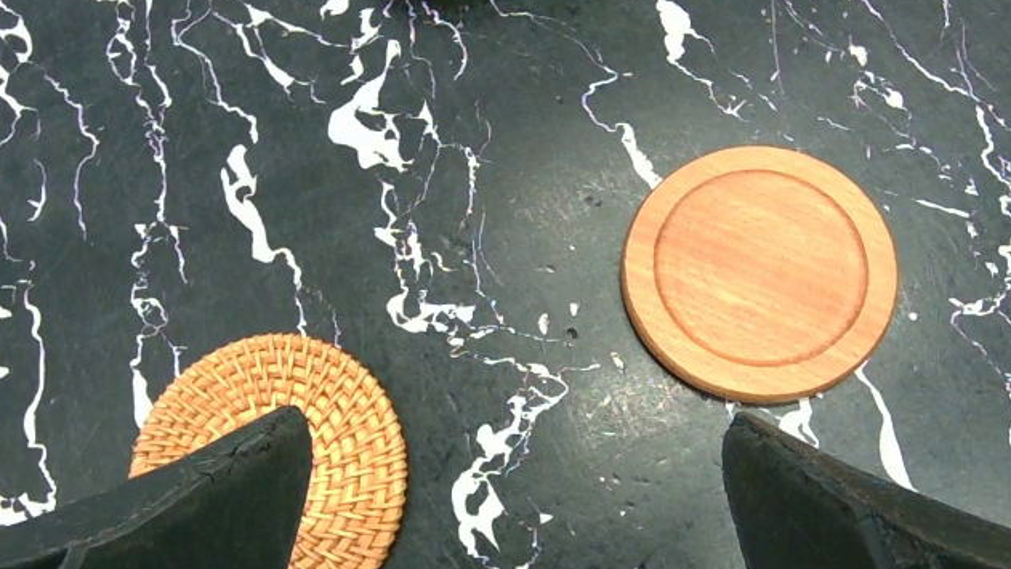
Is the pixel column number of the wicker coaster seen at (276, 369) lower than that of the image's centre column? yes
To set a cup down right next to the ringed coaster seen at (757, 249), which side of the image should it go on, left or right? right
